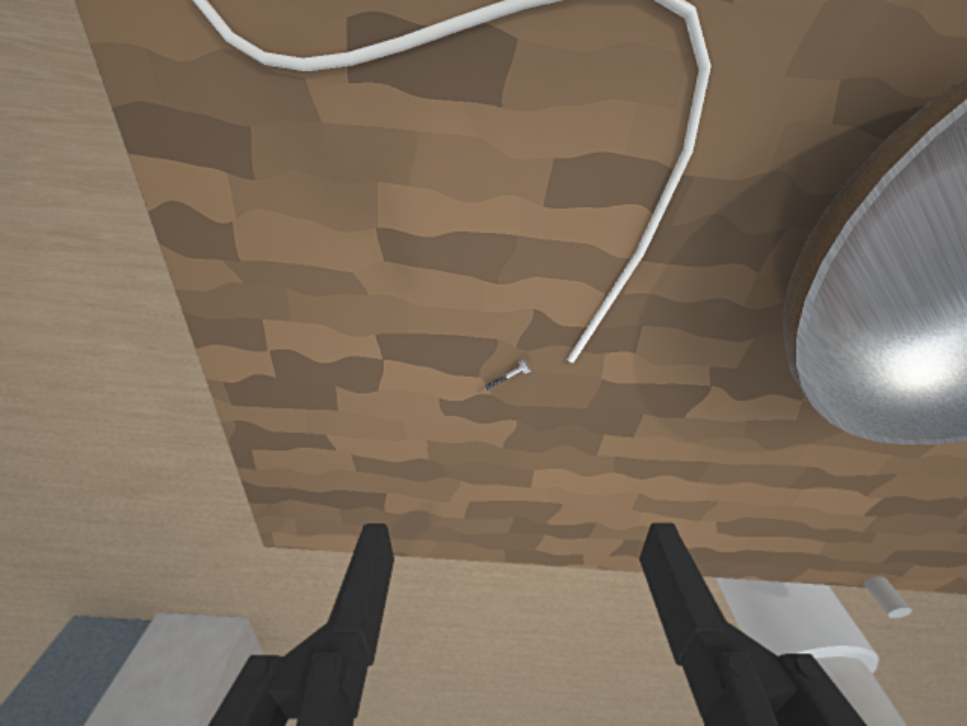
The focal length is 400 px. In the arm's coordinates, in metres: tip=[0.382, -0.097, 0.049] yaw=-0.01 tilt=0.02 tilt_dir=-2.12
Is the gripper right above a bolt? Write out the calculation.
Bolt: pixel (509, 374)
Going straight down, the gripper lands at: (507, 376)
Error right in the image ≈ 0.001 m
Error up in the image ≈ 0.005 m
Image right, in the arm's axes = (cos(yaw), sin(yaw)) = (cos(-0.01), sin(-0.01)) = (1.000, -0.010)
Image up, in the arm's axes = (-sin(yaw), cos(yaw)) = (0.010, 1.000)
Move = error right * image right + error up * image up = 0.001 * (1.000, -0.010) + 0.005 * (0.010, 1.000) = (0.001, 0.005) m
Target = tip + move = (0.382, -0.097) + (0.001, 0.005) = (0.383, -0.092) m
Length of the move = sqrt(0.001^2 + 0.005^2) = 0.005 m
Lined up (within 0.02 m)? 0.005 < 0.02, so yes
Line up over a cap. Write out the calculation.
Cap: pixel (887, 598)
Going straight down, the gripper lands at: (507, 376)
Error right in the image ≈ 0.277 m
Error up in the image ≈ -0.182 m
Image right, in the arm's axes = (cos(yaw), sin(yaw)) = (cos(-0.01), sin(-0.01)) = (1.000, -0.010)
Image up, in the arm's axes = (-sin(yaw), cos(yaw)) = (0.010, 1.000)
Move = error right * image right + error up * image up = 0.277 * (1.000, -0.010) + (-0.182) * (0.010, 1.000) = (0.275, -0.185) m
Target = tip + move = (0.382, -0.097) + (0.275, -0.185) = (0.657, -0.282) m
Length of the move = sqrt(0.275^2 + (-0.185)^2) = 0.331 m
Already lined up (within 0.02 m)? 0.331 >= 0.02, so no
